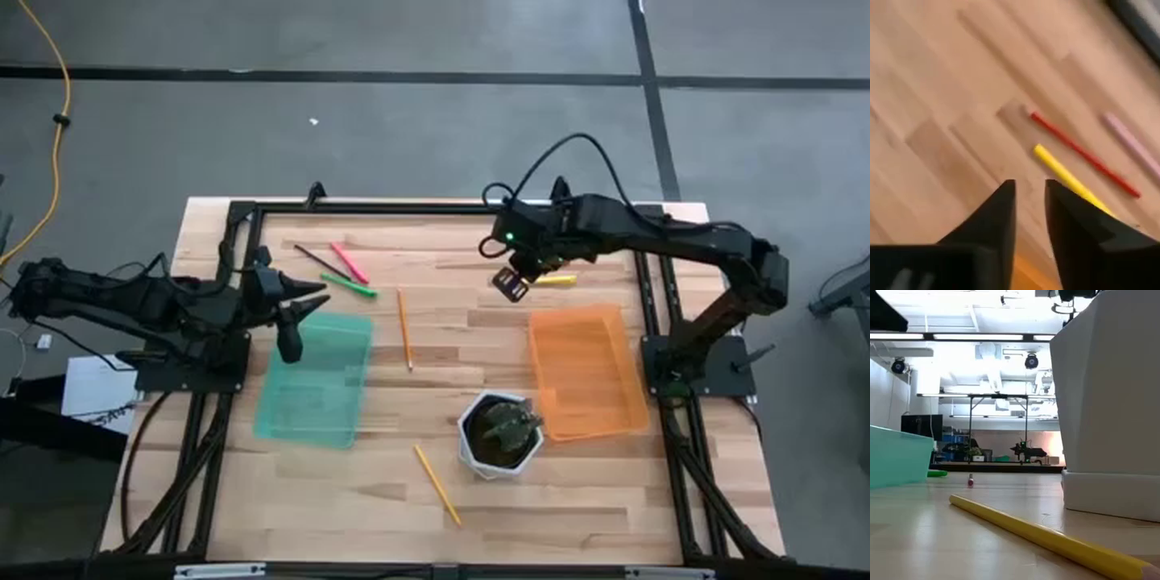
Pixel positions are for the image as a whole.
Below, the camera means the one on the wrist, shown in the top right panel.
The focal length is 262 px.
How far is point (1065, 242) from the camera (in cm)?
8.1
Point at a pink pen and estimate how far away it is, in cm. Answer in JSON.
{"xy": [1145, 157], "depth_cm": 31.0}
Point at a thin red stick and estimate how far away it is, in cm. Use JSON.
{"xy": [1084, 155], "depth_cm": 30.0}
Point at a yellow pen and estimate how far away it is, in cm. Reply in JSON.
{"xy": [1068, 179], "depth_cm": 29.4}
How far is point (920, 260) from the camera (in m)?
0.034
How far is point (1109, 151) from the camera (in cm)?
30.6
